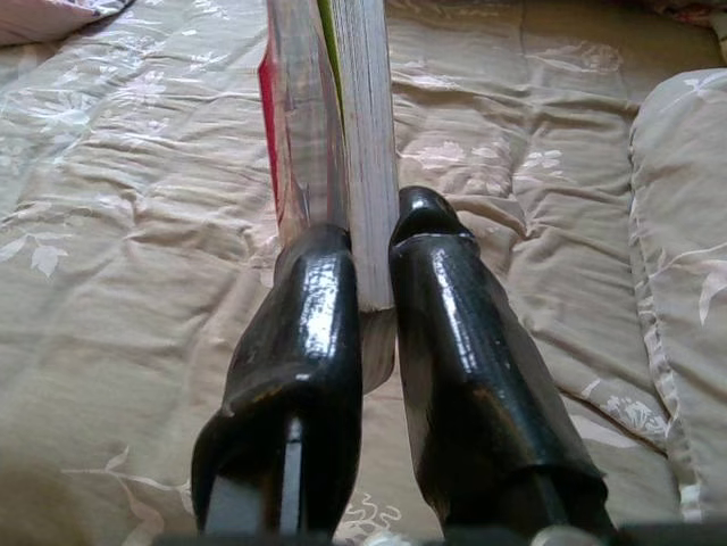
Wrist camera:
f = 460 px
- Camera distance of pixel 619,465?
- roughly 34.5 centimetres
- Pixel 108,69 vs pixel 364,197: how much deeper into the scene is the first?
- roughly 61.6 centimetres
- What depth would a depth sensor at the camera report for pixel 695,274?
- roughly 37.7 centimetres
